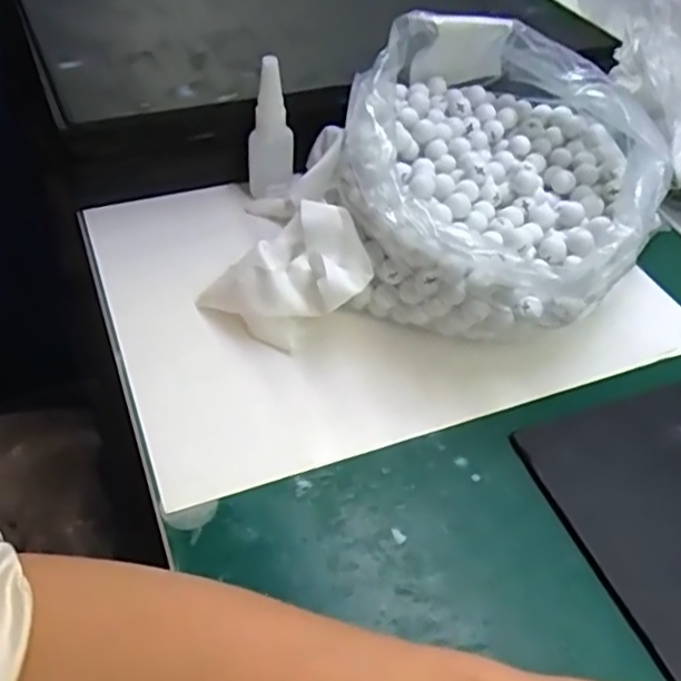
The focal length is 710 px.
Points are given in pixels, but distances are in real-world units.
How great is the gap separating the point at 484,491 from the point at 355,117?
0.822 feet

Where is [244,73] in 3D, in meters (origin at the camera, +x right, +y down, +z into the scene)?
(-0.072, -0.200, 0.530)

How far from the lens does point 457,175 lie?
18.58 inches

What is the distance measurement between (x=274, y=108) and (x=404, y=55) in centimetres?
10.5

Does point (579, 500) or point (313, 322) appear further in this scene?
point (313, 322)

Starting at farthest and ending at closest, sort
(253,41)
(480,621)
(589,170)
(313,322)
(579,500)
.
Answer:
(253,41)
(589,170)
(313,322)
(579,500)
(480,621)

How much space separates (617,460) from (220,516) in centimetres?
22.2

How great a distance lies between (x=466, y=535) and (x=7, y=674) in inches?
8.56

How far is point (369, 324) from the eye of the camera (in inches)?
18.54

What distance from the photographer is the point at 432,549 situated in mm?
363

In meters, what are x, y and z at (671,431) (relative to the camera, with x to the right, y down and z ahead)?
(0.197, 0.054, 0.421)

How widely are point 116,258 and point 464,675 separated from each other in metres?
0.382

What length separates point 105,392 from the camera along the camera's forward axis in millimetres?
1069

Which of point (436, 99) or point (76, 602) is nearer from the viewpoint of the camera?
point (76, 602)

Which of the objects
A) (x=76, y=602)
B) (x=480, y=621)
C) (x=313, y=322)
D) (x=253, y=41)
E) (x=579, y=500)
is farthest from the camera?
(x=253, y=41)

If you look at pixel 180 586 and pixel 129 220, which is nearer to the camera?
pixel 180 586

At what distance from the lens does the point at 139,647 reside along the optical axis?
0.920 ft

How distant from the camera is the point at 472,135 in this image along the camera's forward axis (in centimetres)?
52.2

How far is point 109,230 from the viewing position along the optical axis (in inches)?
20.71

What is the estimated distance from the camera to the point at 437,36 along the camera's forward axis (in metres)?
0.512

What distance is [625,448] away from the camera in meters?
0.407

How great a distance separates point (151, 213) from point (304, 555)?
0.978ft

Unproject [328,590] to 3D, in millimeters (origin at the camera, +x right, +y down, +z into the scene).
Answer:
(-6, 121, 345)
